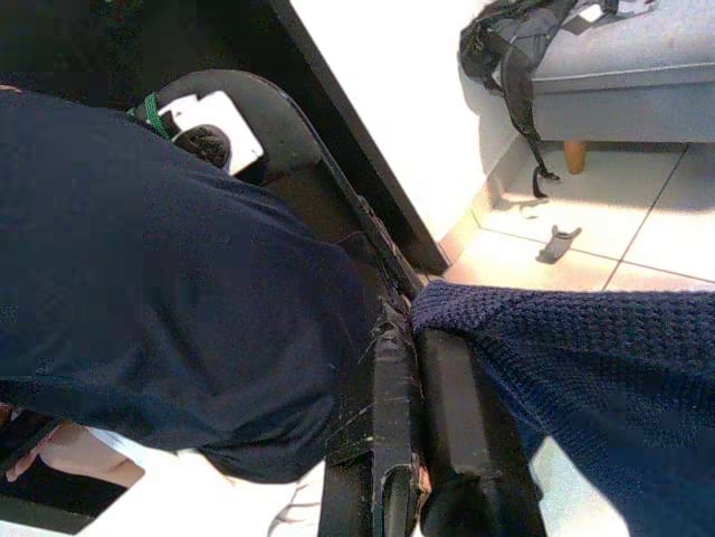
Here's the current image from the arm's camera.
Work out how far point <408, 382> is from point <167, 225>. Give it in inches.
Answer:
They're about 11.4 inches apart.
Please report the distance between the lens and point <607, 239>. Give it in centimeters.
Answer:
I'd estimate 88.9 centimeters.
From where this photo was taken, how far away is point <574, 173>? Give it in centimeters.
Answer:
101.0 centimeters or so.
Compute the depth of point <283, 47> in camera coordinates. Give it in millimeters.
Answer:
Estimated at 721 millimeters.
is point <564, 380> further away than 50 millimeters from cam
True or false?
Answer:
True
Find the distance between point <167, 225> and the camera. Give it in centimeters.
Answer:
I'd estimate 32.1 centimeters.
